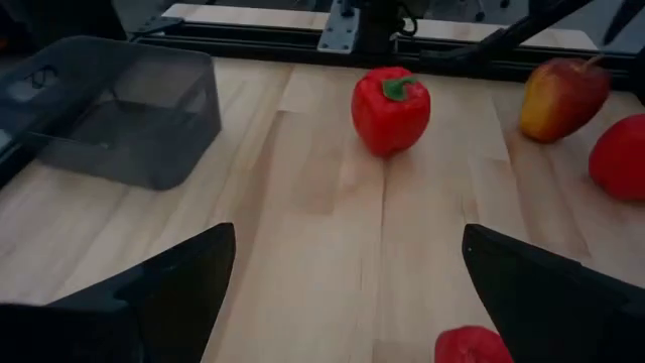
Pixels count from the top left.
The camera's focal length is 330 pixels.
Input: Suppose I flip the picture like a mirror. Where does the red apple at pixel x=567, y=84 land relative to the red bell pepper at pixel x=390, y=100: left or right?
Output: left
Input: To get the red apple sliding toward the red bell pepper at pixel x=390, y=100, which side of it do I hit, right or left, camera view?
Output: right
